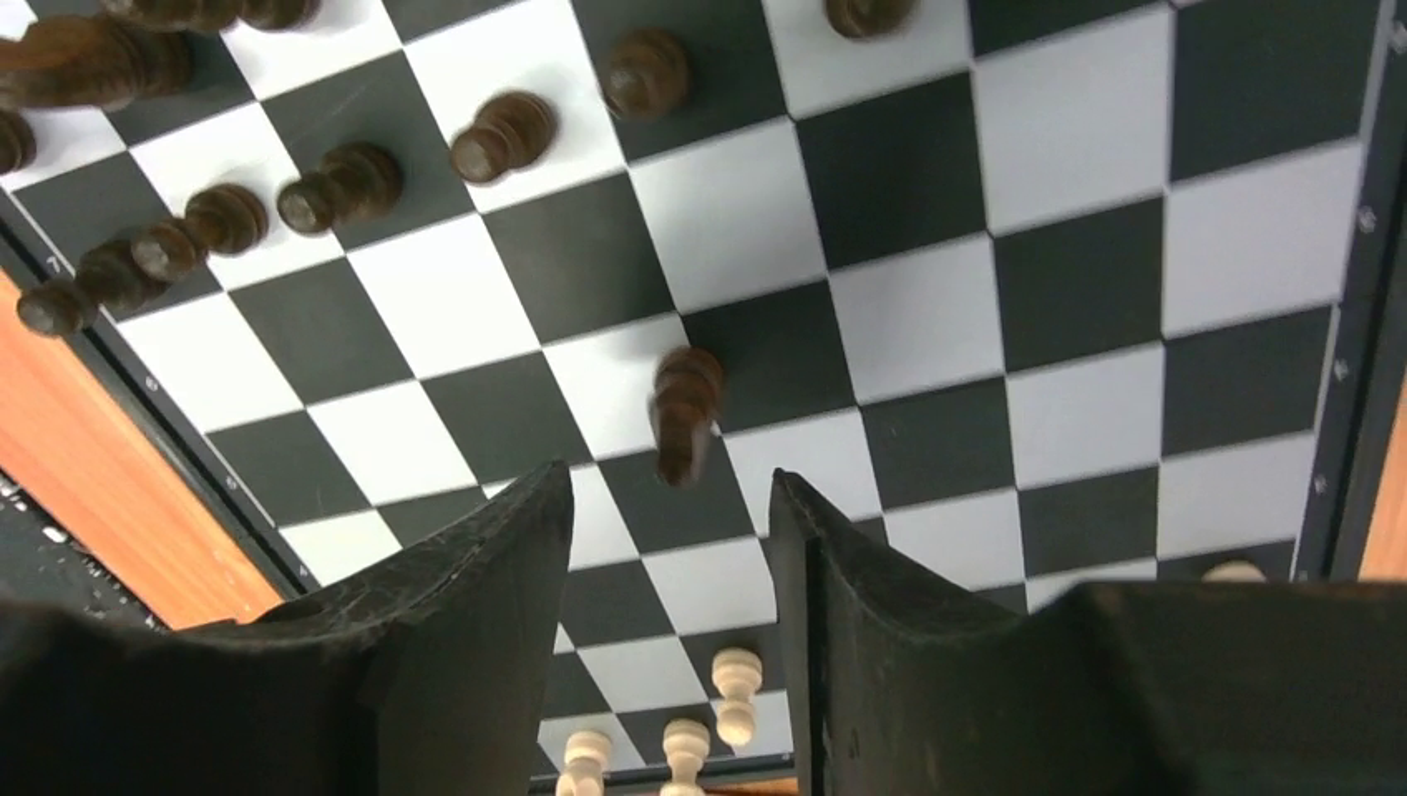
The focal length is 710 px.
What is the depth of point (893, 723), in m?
0.058
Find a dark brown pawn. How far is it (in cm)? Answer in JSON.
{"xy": [510, 133], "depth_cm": 13.5}
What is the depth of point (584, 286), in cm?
16.6
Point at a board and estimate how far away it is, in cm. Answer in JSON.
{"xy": [989, 223], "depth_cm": 15.2}
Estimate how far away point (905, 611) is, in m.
0.071
